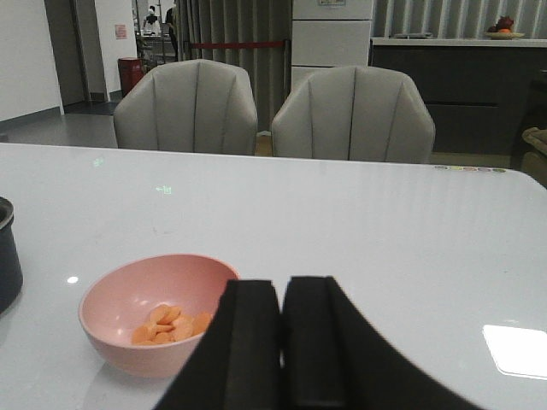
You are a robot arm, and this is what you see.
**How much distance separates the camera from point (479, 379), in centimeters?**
Its depth is about 34.8 centimeters.

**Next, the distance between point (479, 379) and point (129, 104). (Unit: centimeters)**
They're about 126.8 centimeters apart.

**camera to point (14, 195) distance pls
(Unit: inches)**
Looks like 28.3 inches.

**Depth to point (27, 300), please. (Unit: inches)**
17.5 inches or so.

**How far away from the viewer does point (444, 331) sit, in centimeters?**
About 40.2 centimeters from the camera.

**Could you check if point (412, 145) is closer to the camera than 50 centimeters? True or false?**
False.

